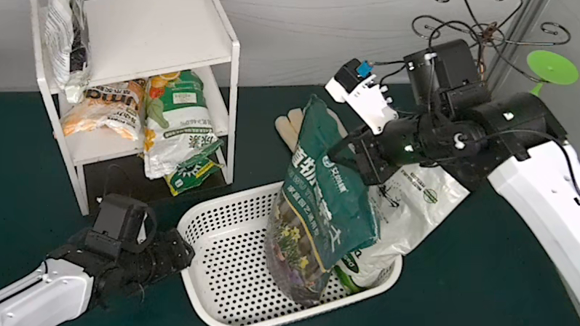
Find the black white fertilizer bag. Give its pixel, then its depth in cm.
(68, 52), 68.9 cm
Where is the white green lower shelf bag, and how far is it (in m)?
(179, 126), 0.893 m
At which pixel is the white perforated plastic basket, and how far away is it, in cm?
(222, 248), 97.3 cm
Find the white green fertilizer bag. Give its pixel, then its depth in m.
(406, 204), 0.822 m
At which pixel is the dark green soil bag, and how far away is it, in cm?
(324, 212), 72.8 cm
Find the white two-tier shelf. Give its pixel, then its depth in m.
(162, 31), 0.868 m
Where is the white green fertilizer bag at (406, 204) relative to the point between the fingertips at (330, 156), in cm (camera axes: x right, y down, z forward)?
13.4, 7.8, 8.2
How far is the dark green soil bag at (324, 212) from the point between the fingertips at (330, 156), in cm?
7.9
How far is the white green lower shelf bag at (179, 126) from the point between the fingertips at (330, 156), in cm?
27.2
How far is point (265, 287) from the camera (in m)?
0.925
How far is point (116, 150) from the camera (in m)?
0.902
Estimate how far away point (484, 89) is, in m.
0.562
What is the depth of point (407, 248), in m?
0.817
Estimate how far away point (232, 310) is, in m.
0.897
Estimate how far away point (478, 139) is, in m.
0.503
